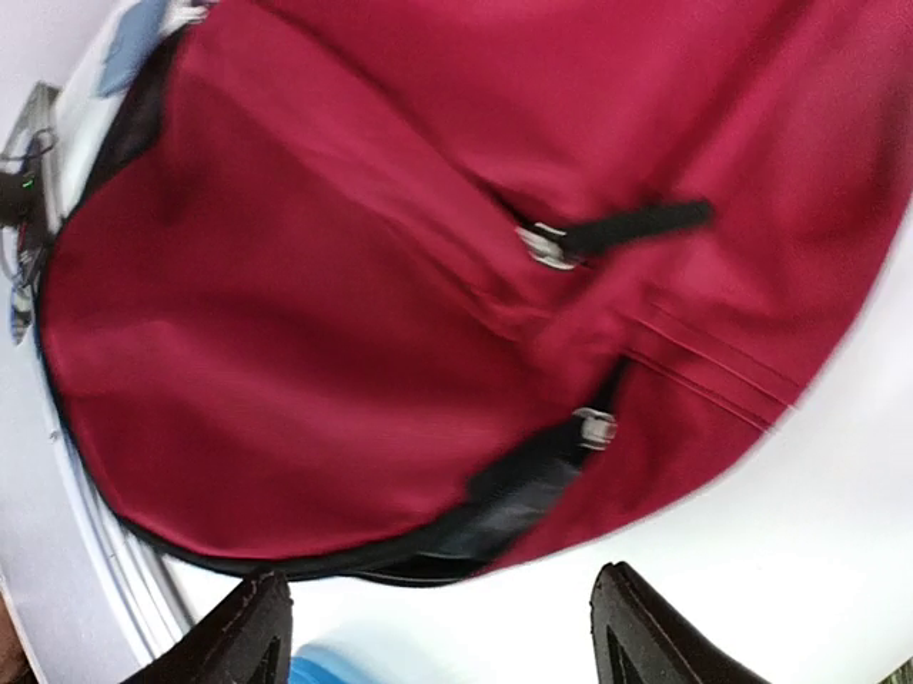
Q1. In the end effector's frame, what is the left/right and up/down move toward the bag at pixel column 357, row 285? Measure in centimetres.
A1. Left: 3.7 cm / up: 2.3 cm

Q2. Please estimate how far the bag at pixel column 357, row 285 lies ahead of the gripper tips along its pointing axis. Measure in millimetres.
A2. 120 mm

